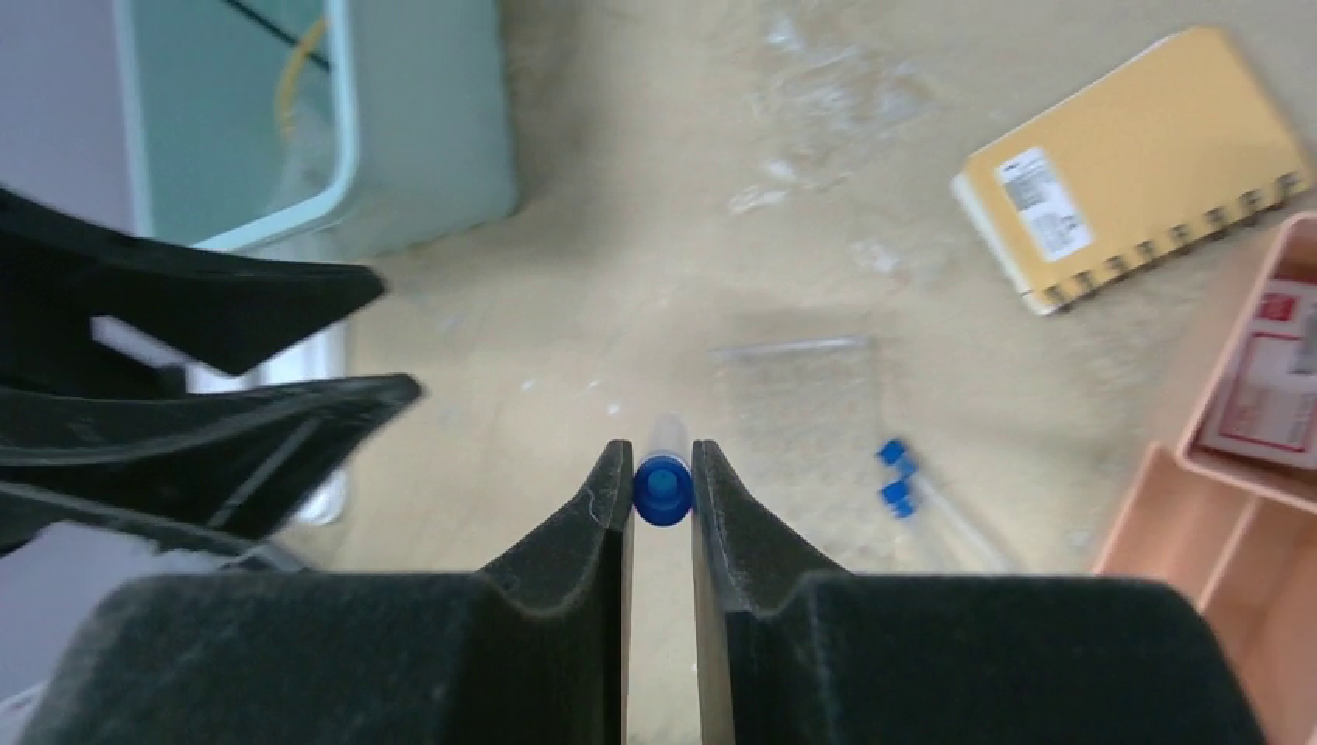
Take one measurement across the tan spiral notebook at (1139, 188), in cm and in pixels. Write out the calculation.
Actual size: about 8.0 cm
Edge pixels: (1081, 92), (1176, 250)
Apparent size = sqrt((1176 - 1081)^2 + (250 - 92)^2) = 184 px
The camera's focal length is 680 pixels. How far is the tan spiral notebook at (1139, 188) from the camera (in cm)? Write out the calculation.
Distance = focal length * actual size / apparent size = 680 * 8.0 / 184 = 29.6 cm
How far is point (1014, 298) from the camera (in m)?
0.32
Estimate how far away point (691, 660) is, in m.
0.41
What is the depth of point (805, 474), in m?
0.37
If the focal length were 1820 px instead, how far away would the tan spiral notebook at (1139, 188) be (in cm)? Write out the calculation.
Distance = focal length * actual size / apparent size = 1820 * 8.0 / 184 = 79.1 cm
